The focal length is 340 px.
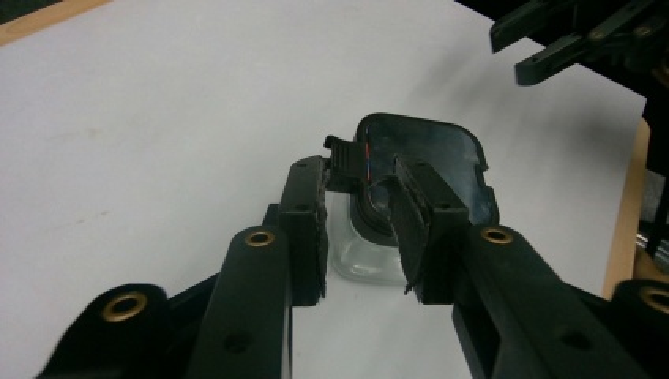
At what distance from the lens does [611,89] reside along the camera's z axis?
0.41 m

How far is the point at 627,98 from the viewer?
0.41 metres

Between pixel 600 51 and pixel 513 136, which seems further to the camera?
pixel 513 136

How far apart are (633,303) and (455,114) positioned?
30.1cm

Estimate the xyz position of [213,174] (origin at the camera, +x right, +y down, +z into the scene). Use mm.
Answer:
(-90, -11, 254)

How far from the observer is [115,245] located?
21.6 cm

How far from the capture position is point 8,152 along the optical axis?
9.27 inches

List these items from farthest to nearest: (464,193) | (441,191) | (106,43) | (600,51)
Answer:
(106,43) > (600,51) > (464,193) > (441,191)

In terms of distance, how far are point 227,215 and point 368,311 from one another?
11.6 cm

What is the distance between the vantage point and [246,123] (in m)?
0.28

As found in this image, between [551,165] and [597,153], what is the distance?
6.5 centimetres

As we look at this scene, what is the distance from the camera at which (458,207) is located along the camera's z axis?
8.0 cm

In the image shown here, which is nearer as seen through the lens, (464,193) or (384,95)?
(464,193)

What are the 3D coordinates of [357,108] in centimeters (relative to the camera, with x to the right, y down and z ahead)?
(2.1, -7.5, 31.7)

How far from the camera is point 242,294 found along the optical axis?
0.06 metres

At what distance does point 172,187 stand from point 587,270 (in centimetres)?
32.5

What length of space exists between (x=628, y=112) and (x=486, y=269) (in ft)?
1.52

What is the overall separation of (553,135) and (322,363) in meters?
0.32

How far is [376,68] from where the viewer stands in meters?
0.35

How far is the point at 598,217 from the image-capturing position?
0.30 m

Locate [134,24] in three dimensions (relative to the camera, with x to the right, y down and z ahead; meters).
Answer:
(-0.190, -0.157, 0.323)

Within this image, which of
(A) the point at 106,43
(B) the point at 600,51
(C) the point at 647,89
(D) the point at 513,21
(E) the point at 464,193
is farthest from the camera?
(C) the point at 647,89

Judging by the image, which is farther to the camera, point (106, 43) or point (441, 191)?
point (106, 43)
